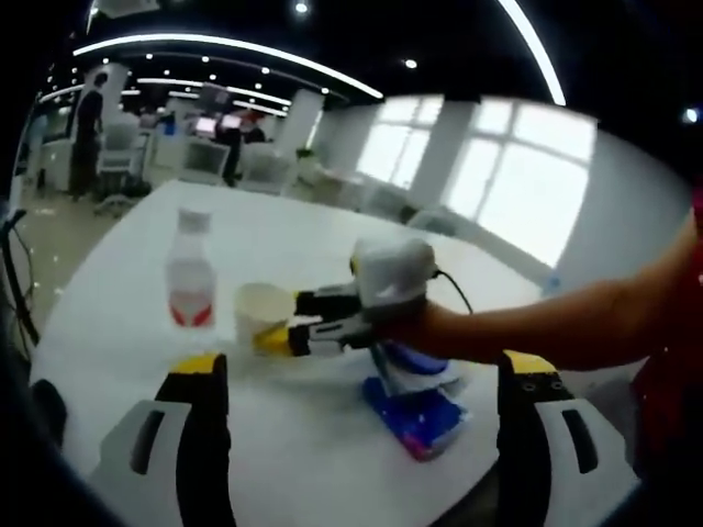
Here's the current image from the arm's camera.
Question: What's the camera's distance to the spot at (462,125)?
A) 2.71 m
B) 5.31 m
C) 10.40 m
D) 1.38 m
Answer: A

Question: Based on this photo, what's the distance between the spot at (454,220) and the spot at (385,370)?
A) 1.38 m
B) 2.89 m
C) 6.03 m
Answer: B

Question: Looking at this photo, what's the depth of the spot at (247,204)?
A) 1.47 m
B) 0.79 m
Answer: B

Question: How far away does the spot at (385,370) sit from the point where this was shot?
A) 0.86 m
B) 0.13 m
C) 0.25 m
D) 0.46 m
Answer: C

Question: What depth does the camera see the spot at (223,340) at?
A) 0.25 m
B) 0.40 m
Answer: A

